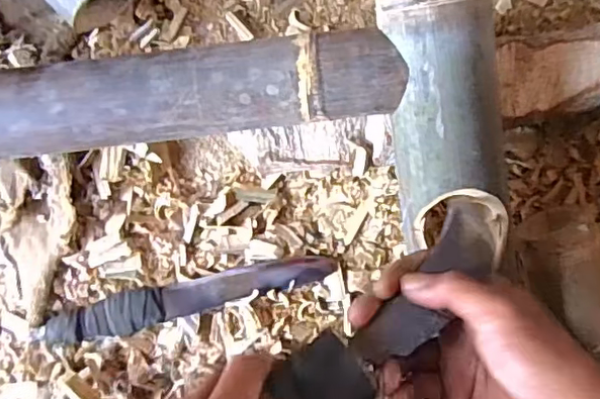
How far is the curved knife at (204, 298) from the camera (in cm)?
51.9
